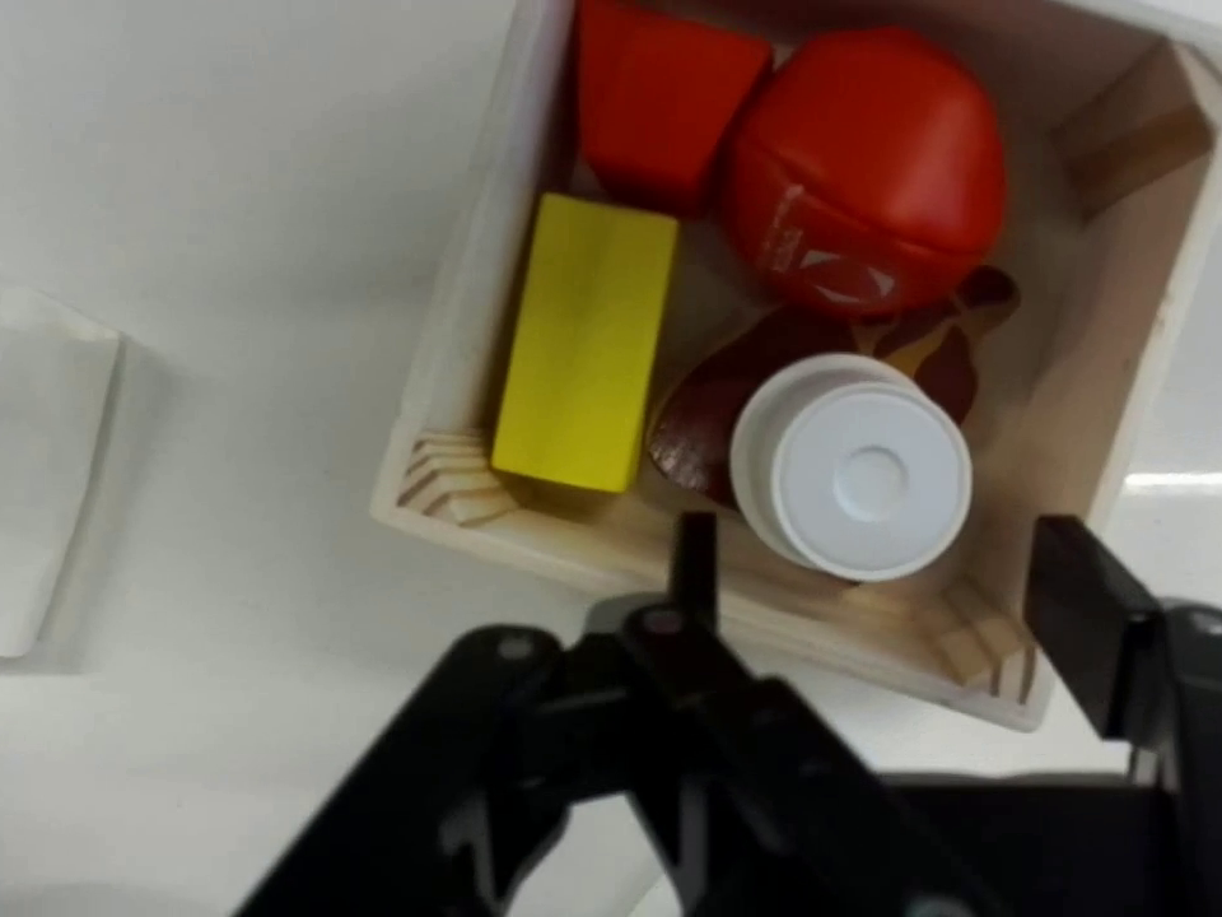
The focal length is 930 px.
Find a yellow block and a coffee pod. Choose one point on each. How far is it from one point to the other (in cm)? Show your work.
Yellow block: at (584, 344), depth ≈ 20.0 cm
Coffee pod: at (873, 476), depth ≈ 17.3 cm
Offset across the image ≈ 6.3 cm
Depth offset = 20.0 - 17.3 = 2.7 cm
Straight-line distance = √(offset across the image² + depth offset²) = √(6.3² + 2.7²) = 6.9 cm
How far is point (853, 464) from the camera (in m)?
0.17
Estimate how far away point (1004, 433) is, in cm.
22.7
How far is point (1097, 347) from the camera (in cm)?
19.5
